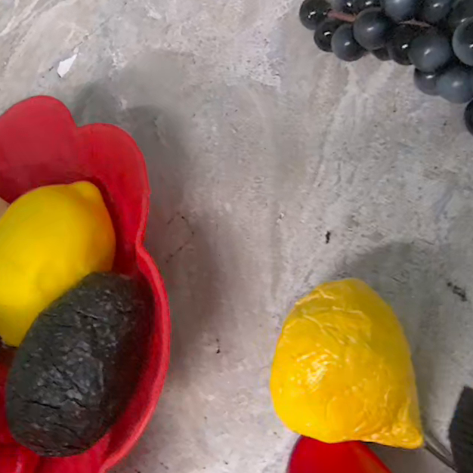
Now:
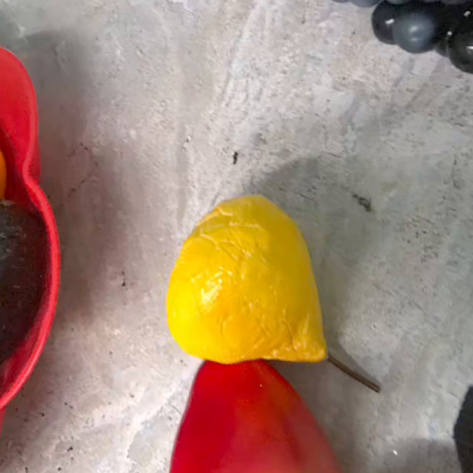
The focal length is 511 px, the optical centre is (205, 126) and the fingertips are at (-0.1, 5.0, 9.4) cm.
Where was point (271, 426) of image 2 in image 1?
out of view
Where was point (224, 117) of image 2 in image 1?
[317, 197]
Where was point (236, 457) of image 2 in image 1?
out of view
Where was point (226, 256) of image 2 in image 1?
[331, 339]
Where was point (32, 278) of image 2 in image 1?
[141, 345]
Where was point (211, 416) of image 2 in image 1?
out of view
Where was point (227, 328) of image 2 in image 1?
[330, 408]
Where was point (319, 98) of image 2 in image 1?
[411, 185]
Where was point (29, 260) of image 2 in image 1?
[141, 328]
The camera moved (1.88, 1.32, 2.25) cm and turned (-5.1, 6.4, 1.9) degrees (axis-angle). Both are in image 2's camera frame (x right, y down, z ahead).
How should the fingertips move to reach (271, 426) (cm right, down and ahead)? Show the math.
In image 1: out of view, so can't triangulate
Depth by eye ≈ 16.0 cm
Right of the camera ≈ 2.1 cm
Down from the camera ≈ 8.8 cm
Offset = (right, down, depth) − fingertips = (2.1, 8.8, 16.0) − (-0.1, 5.0, 9.4) = (2.2, 3.8, 6.6) cm
Would closing now pinch that exact spot? no
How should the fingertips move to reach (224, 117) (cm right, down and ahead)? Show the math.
In image 1: (317, 197)
Lens distortion: small
With the camera's turn undone = (317, 197) rotated by (5.1, -6.4, -1.9) degrees = (259, 147)
Disparity in x = 259 − 224 = 35 px
Pixels from centre = 259 − 205 = 54 px
Depth = (focal length × move right − pixels from centre × move ahead) ÷ disparity = (511 × 1.88 − 54 × 2.25) ÷ 35 = (960.68 − 121.5) ÷ 35 = 839.18 ÷ 35 = 24.0 cm
Right of the camera = (x − centre x) × depth ÷ focal length = (224 − 205) × 24.0 ÷ 511 = 0.9 cm
Down from the camera = (y − centre y) × depth ÷ focal length = (117 − 126) × 24.0 ÷ 511 = -0.4 cm
Offset = (right, down, depth) − fingertips = (0.9, -0.4, 24.0) − (-0.1, 5.0, 9.4) = (1.0, -5.4, 14.6) cm
Would closing now pinch that exact spot? no
